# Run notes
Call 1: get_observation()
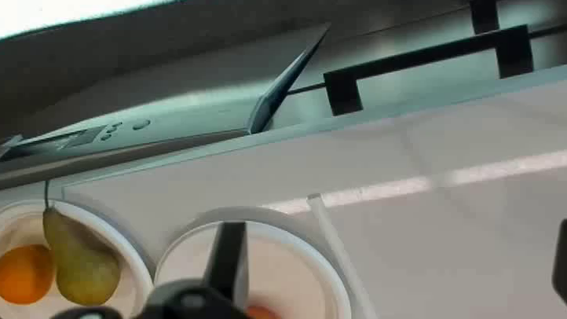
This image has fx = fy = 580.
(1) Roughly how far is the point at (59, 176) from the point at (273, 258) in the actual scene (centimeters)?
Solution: Best guess: 28.5 cm.
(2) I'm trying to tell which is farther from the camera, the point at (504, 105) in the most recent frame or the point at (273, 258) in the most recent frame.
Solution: That would be the point at (273, 258) in the most recent frame.
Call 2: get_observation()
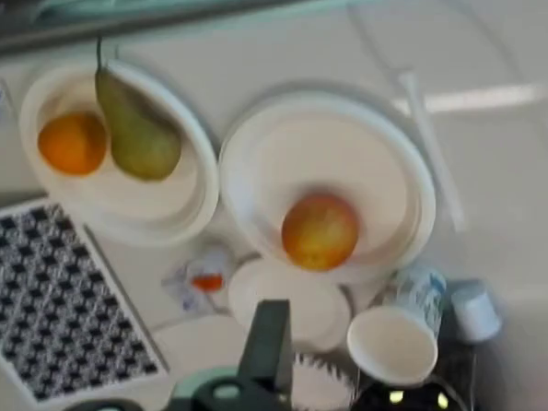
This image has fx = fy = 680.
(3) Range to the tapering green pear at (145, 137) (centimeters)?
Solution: The camera is 70.3 cm from the tapering green pear at (145, 137).
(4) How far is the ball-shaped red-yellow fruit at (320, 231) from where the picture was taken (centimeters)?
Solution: Estimated at 65.9 cm.
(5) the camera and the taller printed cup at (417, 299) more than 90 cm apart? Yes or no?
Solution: No.
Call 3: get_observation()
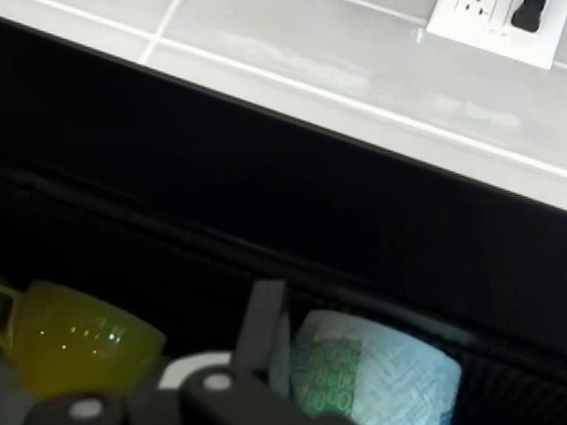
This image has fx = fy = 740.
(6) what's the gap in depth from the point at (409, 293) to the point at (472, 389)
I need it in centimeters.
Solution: By about 5.8 cm.
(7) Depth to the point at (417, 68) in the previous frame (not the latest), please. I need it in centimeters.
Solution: About 60.1 cm from the camera.
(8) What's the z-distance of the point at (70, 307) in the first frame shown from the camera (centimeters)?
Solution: I'd say 71.8 cm.
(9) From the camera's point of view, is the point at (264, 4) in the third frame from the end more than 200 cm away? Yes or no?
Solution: No.
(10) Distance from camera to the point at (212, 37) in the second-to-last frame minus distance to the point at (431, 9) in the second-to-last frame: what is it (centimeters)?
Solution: My estimate is 9.0 cm.
